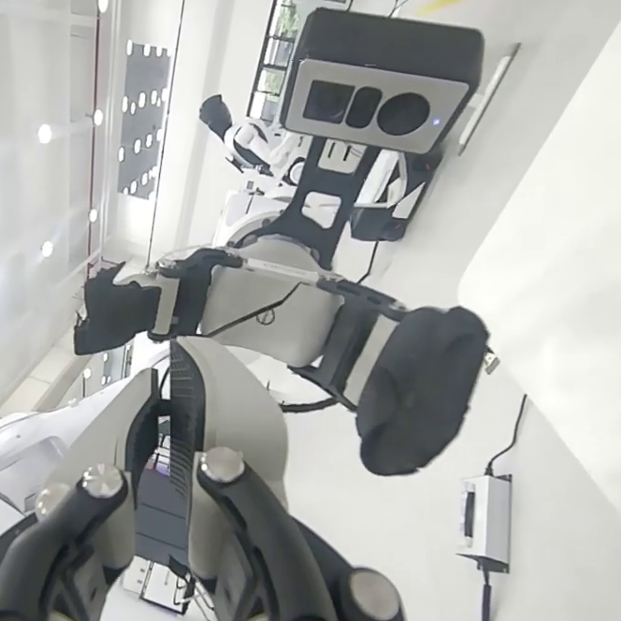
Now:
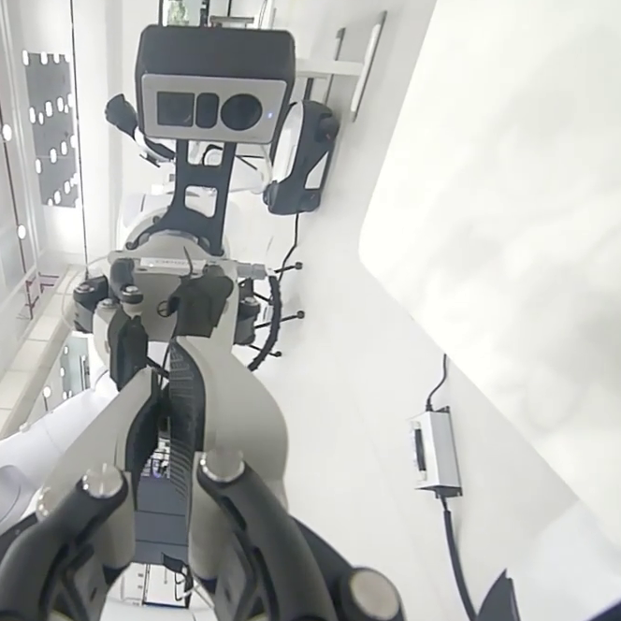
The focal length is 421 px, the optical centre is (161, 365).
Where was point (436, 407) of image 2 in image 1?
[497, 472]
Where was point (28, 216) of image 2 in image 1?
[102, 201]
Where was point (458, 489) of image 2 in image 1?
[505, 565]
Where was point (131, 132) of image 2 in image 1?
[221, 133]
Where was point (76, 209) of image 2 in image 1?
[149, 202]
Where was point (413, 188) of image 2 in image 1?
[542, 236]
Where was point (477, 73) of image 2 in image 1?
out of view
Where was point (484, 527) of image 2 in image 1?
[527, 613]
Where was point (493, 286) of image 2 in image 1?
out of view
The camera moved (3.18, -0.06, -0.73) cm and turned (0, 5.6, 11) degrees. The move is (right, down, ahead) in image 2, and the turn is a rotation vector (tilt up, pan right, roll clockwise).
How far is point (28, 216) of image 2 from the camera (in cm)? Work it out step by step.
Match in image 1: (102, 201)
Lens distortion: small
Without the rotation = (102, 201) rotated by (0, -5.6, -11) degrees = (28, 216)
Disparity in x = 28 - 28 = 0 px, too small to triangulate
Depth: about 814.6 cm
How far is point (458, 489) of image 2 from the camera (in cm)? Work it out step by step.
Match in image 1: (505, 565)
Lens distortion: small
Without the rotation = (505, 565) rotated by (0, -5.6, -11) degrees = (470, 490)
Disparity in x = 470 - 458 = 12 px
Pixels from centre = 470 - 161 = 309 px
Depth = (focal length * move right - pixels from centre * move ahead) / disparity = (421 * 3.18 - 309 * (-0.73)) / 12 = (1338.78 - (-225.57)) / 12 = 1564.35 / 12 = 130.4 cm
